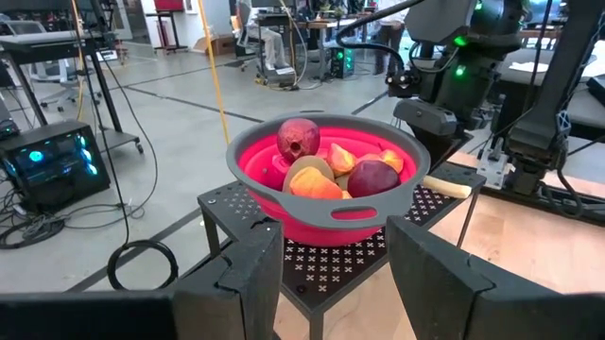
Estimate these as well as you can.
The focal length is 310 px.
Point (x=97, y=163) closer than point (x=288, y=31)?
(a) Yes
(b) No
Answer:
a
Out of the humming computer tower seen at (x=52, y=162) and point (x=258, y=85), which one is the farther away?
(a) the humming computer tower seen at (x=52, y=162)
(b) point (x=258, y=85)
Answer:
b
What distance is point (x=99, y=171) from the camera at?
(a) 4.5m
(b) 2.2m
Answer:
b
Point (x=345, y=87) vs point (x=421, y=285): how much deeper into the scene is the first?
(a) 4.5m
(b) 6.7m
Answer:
a
